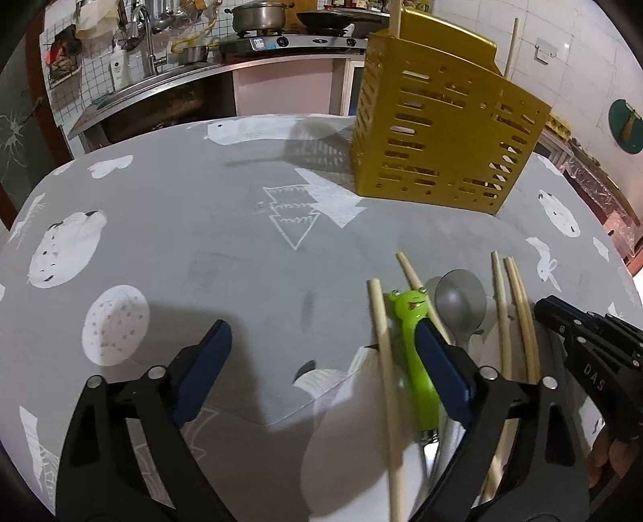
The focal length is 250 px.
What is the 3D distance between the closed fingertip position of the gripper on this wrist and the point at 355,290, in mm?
28

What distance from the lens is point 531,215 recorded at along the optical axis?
21.3 cm

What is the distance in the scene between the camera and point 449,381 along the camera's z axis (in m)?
0.072

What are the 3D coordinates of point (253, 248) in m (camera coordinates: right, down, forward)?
(-0.044, -0.005, 0.156)

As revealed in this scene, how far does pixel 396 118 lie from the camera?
0.144 meters

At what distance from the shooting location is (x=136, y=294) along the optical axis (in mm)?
127

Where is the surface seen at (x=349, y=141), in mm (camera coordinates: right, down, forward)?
(30, -123, 246)

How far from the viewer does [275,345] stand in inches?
4.76

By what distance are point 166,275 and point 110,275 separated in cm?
5.3

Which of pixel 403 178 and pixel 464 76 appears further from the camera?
pixel 403 178

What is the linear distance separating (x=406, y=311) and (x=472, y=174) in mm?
136

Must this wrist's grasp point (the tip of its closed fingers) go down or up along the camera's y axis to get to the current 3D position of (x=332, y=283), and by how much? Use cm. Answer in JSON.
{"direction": "up", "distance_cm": 1.9}

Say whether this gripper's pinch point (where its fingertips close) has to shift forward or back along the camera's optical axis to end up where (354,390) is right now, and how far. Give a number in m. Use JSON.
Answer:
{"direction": "back", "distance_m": 0.021}

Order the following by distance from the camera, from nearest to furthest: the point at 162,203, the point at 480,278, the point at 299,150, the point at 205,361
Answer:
the point at 205,361
the point at 480,278
the point at 162,203
the point at 299,150

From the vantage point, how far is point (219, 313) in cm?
12.8

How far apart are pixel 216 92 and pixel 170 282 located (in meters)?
0.978

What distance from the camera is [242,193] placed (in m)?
0.185

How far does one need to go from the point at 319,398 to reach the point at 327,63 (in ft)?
4.241

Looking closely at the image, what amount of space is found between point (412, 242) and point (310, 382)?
0.382 feet

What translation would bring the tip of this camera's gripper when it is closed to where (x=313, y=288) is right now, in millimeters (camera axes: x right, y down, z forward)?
(-4, -16, 12)

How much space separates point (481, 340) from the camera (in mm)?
126

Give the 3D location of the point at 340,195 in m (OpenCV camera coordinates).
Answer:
(0.015, -0.048, 0.193)

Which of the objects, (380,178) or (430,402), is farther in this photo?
(380,178)

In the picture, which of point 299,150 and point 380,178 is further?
point 299,150

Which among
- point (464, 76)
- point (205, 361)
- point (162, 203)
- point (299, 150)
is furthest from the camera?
point (299, 150)

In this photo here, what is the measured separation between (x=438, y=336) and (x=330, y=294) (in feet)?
0.222

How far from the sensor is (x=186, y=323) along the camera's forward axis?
121 mm
